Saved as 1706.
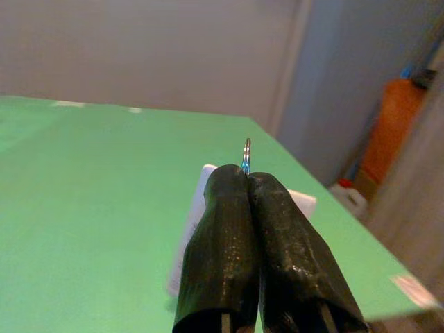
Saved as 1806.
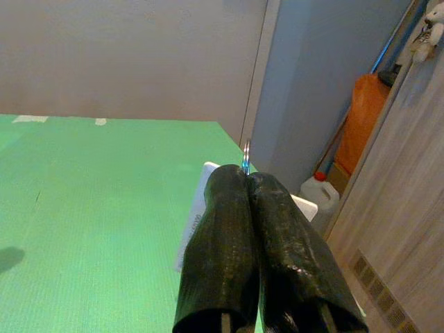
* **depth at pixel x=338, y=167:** 988 mm
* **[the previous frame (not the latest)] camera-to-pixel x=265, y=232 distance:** 65 mm
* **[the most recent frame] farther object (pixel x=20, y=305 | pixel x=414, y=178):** Pixel x=414, y=178
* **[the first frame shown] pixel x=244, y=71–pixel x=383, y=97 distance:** 462 mm
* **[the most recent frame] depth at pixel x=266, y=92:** 927 mm
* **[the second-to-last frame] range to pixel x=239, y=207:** 69 mm
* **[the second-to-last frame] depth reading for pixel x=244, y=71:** 868 mm
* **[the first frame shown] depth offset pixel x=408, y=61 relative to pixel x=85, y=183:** 604 mm
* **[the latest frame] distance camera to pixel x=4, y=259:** 231 mm
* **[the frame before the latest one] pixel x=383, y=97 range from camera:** 901 mm
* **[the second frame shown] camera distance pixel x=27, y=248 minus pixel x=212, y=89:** -660 mm
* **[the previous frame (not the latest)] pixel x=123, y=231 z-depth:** 224 mm
